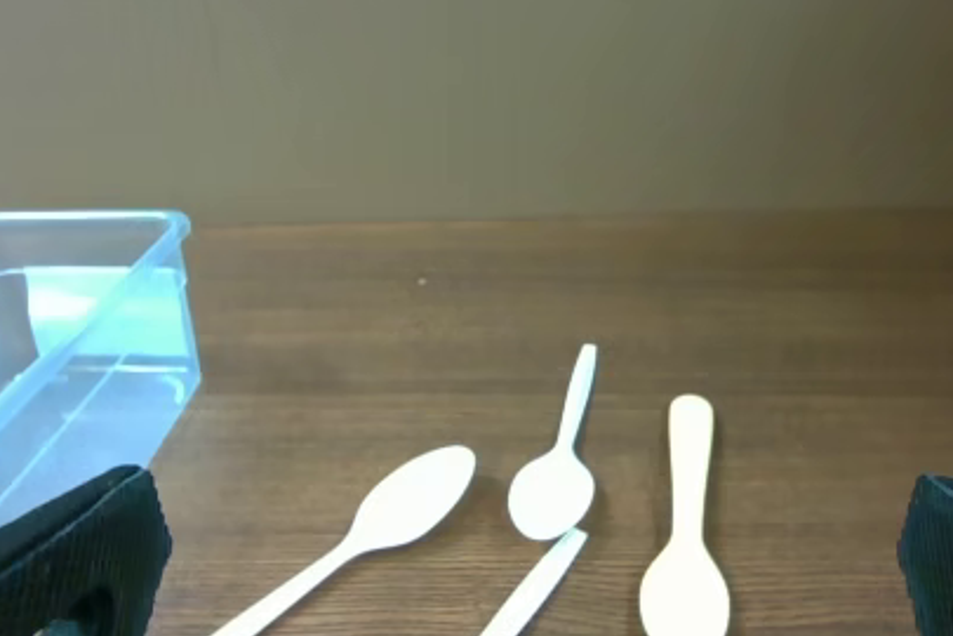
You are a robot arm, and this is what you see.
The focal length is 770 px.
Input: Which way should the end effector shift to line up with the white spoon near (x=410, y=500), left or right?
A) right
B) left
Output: B)
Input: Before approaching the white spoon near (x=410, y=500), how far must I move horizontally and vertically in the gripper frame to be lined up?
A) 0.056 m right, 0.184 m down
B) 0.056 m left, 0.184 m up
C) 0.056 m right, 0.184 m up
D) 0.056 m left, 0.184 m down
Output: D)
